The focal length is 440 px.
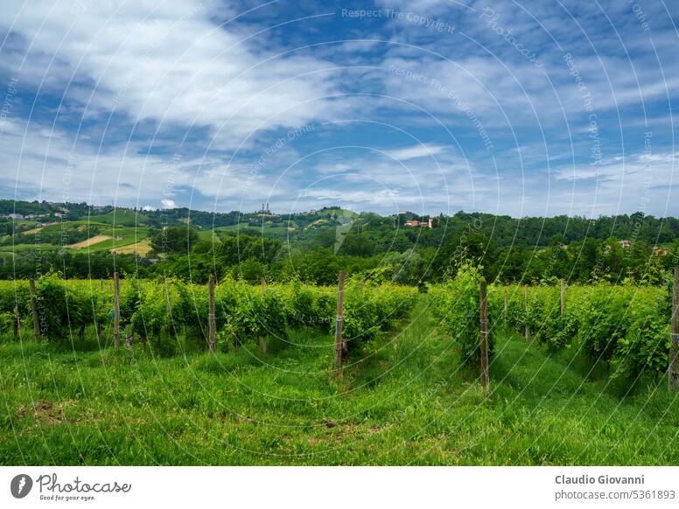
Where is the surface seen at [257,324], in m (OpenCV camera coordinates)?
(-2.85, 2.45, 15.25)

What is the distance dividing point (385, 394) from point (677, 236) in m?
6.66

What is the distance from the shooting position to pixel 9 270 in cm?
3270

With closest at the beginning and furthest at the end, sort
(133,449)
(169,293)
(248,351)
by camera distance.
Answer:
(133,449) → (248,351) → (169,293)

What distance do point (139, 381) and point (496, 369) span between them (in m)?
9.64

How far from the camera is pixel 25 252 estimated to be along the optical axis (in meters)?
23.1

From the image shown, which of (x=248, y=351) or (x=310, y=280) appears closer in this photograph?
(x=248, y=351)

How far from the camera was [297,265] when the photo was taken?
72.4 ft

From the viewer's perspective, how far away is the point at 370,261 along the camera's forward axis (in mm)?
20161

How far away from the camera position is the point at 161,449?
20.7 feet

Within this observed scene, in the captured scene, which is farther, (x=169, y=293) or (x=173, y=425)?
(x=169, y=293)

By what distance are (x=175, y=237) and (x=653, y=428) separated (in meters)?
17.5

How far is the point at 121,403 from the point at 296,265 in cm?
1387

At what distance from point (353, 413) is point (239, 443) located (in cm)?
290

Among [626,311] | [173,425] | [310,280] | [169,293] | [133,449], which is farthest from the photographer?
[310,280]

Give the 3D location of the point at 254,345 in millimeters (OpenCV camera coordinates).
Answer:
(-3036, 3258, 15595)

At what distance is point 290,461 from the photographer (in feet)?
21.7

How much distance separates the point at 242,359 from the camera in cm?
1308

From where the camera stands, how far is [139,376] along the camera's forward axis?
35.0ft

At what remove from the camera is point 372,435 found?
302 inches

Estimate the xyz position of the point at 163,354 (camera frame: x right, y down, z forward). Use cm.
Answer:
(-598, 340, 1488)

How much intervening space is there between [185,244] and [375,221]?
10.9 m

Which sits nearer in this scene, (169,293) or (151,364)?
(151,364)
